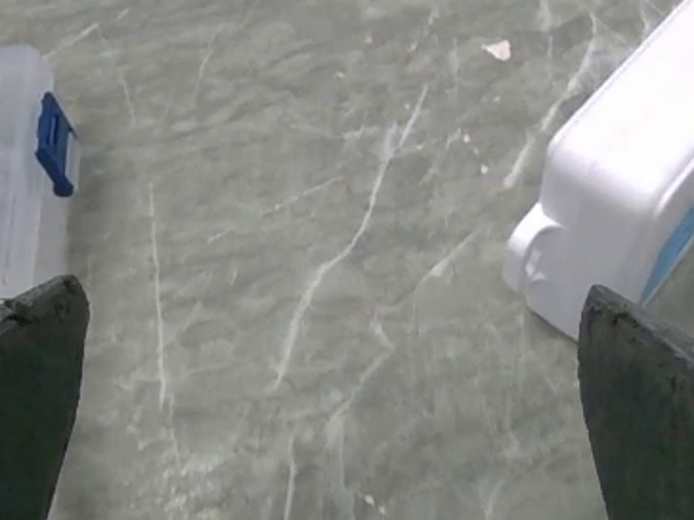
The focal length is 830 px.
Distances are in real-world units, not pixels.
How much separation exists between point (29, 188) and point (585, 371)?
0.601ft

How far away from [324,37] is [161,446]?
17.9 cm

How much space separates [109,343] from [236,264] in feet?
0.15

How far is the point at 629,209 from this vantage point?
0.18m

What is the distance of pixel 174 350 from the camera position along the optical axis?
261 millimetres

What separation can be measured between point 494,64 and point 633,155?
0.471 feet

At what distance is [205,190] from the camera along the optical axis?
0.30 metres

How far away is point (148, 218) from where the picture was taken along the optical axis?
29.3 cm

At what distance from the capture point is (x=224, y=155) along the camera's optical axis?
1.001ft

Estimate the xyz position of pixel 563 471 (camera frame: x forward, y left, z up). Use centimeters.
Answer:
(22.5, -5.8, -5.7)

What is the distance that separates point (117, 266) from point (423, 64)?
0.14 metres

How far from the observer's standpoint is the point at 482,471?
228 mm

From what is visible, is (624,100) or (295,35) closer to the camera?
(624,100)

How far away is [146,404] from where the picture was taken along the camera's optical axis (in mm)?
252

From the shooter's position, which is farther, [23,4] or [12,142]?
[23,4]

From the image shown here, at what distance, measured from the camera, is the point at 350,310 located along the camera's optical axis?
26.2 centimetres

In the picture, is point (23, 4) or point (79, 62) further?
point (23, 4)

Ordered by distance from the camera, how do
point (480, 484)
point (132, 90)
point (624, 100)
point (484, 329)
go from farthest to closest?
point (132, 90) → point (484, 329) → point (480, 484) → point (624, 100)

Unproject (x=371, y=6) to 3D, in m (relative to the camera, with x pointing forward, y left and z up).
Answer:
(0.344, -0.011, 0.108)

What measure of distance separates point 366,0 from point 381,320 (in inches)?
6.17

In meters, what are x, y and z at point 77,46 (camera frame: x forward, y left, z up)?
(0.353, 0.116, 0.092)

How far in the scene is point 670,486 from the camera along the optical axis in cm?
10.4

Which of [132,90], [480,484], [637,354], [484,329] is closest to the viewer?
[637,354]
